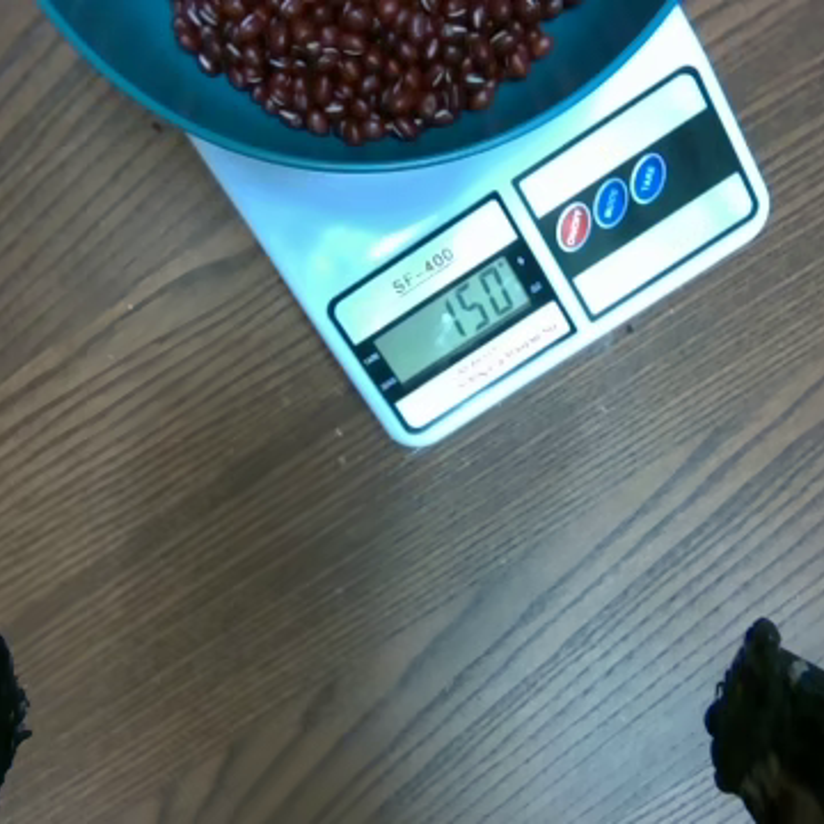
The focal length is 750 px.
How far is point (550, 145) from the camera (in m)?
0.240
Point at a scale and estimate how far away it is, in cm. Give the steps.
Position in the image: (468, 264)
Endpoints: (300, 301), (699, 46)
Apparent size = √((699 − 300)² + (301 − 46)²) = 474 px
True size ≈ 15.2 cm
Distance from the camera = focal length × true size ÷ apparent size = 750 × 15.2 ÷ 474 = 24.1 cm
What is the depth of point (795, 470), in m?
0.283
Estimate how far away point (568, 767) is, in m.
0.303
